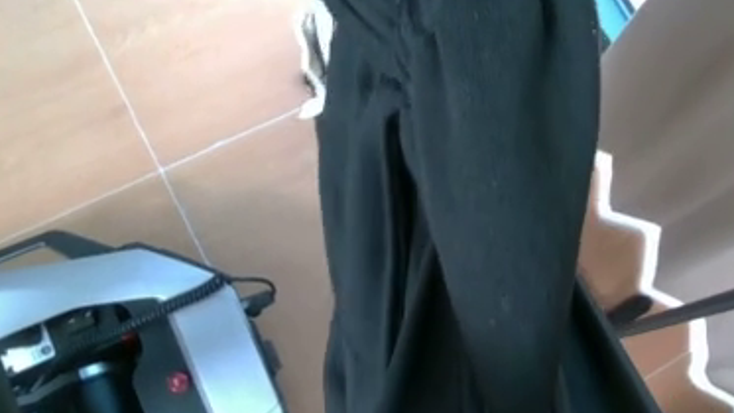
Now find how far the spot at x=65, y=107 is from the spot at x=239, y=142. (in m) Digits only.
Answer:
0.33
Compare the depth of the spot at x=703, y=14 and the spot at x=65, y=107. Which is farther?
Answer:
spot at x=65, y=107
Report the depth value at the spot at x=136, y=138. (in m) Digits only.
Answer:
1.32
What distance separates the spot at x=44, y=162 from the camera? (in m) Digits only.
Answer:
1.28
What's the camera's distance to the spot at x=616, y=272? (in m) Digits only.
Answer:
1.29
